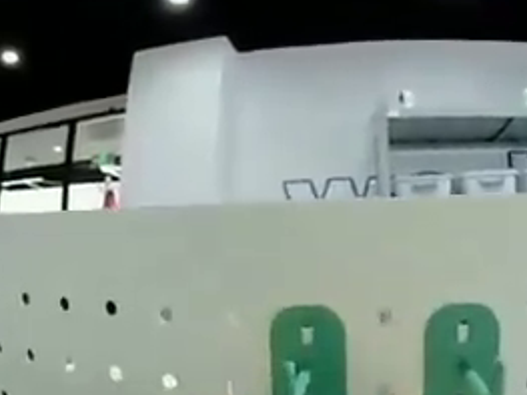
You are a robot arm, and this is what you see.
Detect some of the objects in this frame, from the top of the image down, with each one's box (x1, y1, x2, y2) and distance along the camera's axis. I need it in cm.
- white storage bin: [457, 170, 519, 196], 196.7 cm
- white storage bin: [395, 174, 453, 199], 201.1 cm

